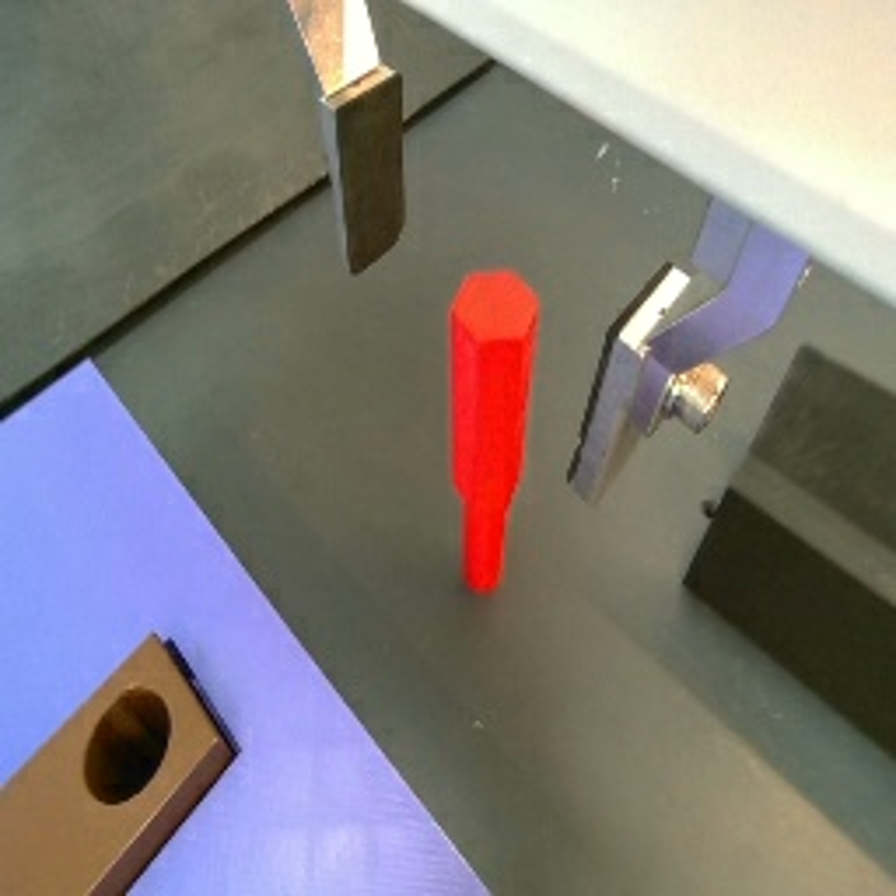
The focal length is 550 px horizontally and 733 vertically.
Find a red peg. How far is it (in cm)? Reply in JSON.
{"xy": [491, 316], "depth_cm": 13.6}
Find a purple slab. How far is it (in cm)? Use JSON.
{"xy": [99, 547], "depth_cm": 16.1}
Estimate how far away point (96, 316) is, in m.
0.278
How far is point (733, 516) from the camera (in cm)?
17.7
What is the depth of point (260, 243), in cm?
32.6
